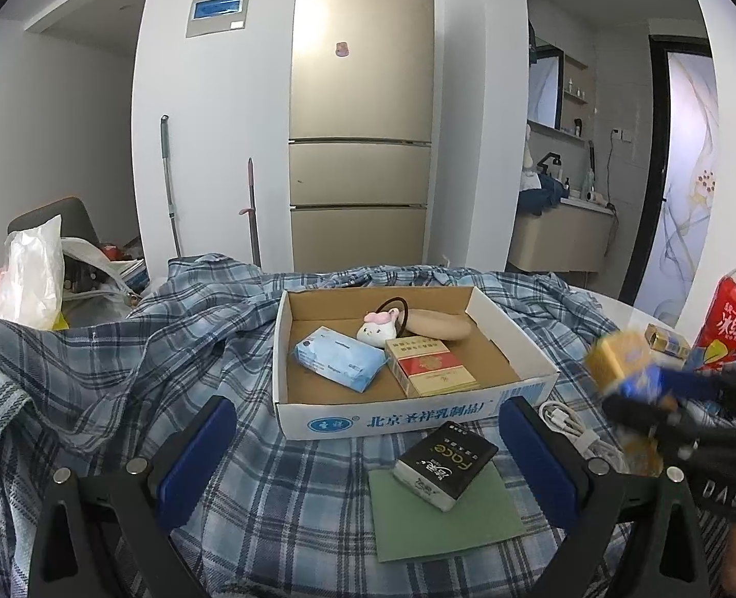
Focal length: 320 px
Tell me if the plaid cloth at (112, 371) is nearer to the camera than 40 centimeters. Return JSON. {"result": true}
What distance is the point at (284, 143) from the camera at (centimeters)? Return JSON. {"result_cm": 140.7}
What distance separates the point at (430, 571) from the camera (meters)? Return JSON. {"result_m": 0.131}
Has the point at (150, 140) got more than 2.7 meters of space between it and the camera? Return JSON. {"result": false}
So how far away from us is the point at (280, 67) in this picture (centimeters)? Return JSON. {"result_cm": 121.2}
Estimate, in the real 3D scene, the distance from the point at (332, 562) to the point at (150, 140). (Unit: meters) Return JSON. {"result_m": 1.861}
